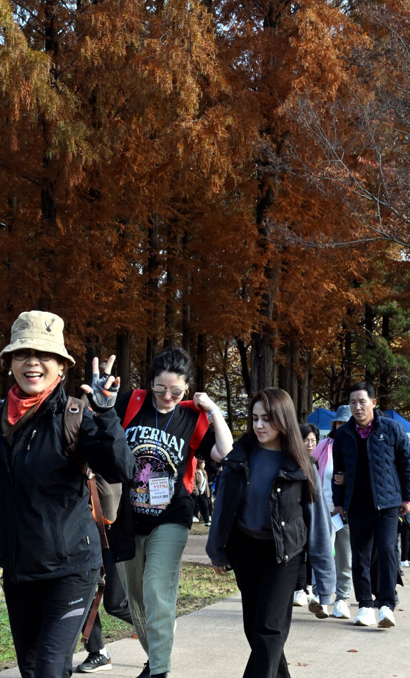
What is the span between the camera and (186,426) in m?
5.19

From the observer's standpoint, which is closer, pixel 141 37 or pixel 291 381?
pixel 141 37

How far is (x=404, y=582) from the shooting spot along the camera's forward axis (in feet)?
34.0

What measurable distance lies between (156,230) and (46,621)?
737 inches

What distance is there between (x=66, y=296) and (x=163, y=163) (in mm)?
2804

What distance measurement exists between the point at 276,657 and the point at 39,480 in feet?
6.36

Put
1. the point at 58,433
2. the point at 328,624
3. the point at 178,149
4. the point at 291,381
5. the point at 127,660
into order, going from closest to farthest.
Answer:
the point at 58,433 → the point at 127,660 → the point at 328,624 → the point at 178,149 → the point at 291,381

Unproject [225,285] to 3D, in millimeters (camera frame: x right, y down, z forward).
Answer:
(369, -993, 16973)

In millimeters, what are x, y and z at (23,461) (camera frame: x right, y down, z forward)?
(-664, 451, 3353)

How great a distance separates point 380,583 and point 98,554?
4335 millimetres

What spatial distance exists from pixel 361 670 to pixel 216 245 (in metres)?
11.5

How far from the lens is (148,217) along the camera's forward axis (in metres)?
18.0

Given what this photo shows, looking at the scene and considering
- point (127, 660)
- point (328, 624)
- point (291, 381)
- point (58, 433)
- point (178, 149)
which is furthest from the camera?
point (291, 381)

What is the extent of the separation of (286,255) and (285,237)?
3.90 feet

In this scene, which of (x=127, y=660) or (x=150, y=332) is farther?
(x=150, y=332)

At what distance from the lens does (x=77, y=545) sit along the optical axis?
339cm

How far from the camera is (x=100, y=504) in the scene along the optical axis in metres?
4.15

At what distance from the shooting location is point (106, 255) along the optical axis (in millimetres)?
16146

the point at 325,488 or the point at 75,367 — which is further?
the point at 75,367

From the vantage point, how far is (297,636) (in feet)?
22.9

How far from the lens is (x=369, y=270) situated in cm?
2353

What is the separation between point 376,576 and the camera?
796 centimetres

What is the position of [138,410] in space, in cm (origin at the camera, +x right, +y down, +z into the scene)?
(-38, 41, 526)
